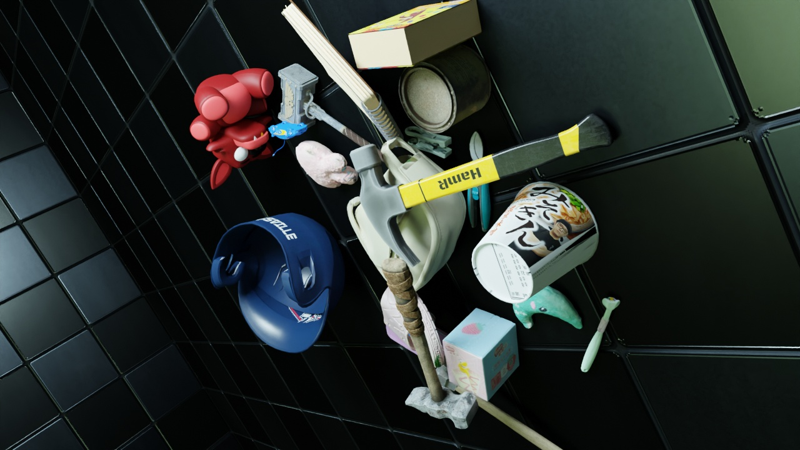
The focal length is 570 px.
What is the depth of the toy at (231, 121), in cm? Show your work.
Endpoints: (216, 74), (216, 188)
Physical size ~ 20.5 cm
Size in pixels = 188 - 74 = 114 px
Distance = focal length * physical size / size in pixels = 570 * 20.5 / 114 = 102.5 cm
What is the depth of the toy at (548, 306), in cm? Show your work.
Endpoints: (513, 312), (578, 313)
Physical size ~ 9.2 cm
Size in pixels = sqrt((578 - 513)**2 + (313 - 312)**2) = 65 px
Distance = focal length * physical size / size in pixels = 570 * 9.2 / 65 = 80.7 cm
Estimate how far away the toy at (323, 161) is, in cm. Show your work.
Endpoints: (304, 140), (351, 184)
Physical size ~ 10.9 cm
Size in pixels = sqrt((351 - 304)**2 + (184 - 140)**2) = 64 px
Distance = focal length * physical size / size in pixels = 570 * 10.9 / 64 = 97.1 cm
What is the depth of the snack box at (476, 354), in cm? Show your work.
Endpoints: (481, 309), (481, 398)
Physical size ~ 14.2 cm
Size in pixels = 398 - 309 = 89 px
Distance = focal length * physical size / size in pixels = 570 * 14.2 / 89 = 90.9 cm
